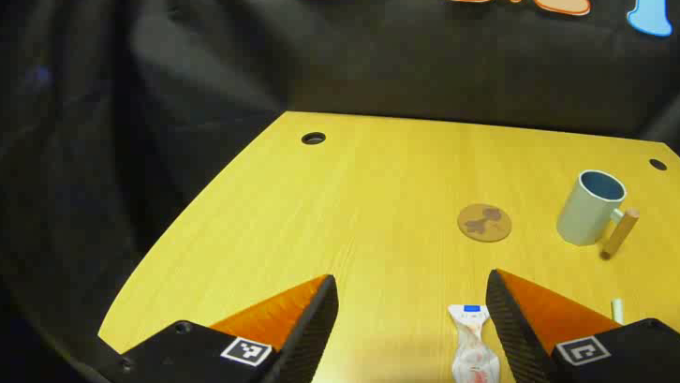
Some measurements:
What is the depth value of pixel (161,127)?
(A) 707 mm (B) 1191 mm
Answer:
(A)
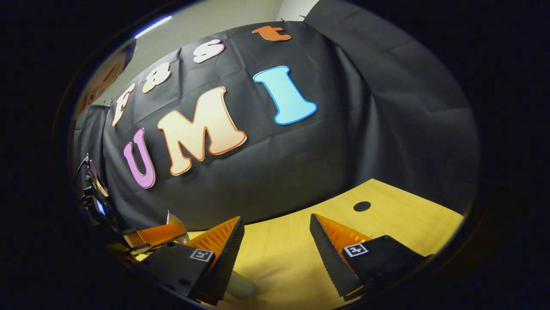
What is the depth value of pixel (264,262)?
(A) 240 mm (B) 406 mm
Answer:
(A)
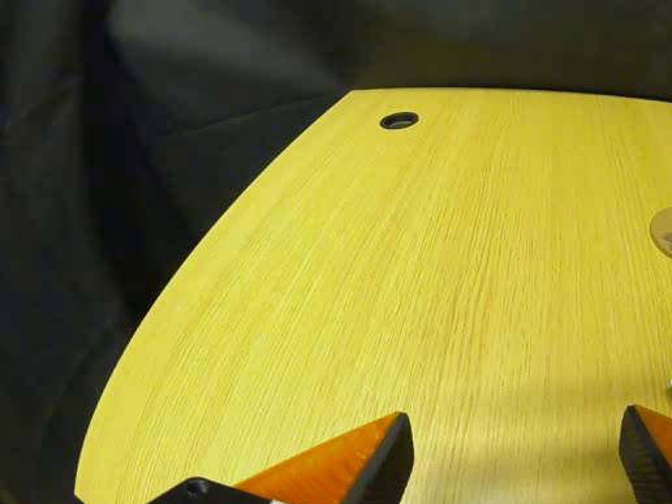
What is the depth value of pixel (360,418)?
(A) 244 mm (B) 160 mm
Answer:
(A)
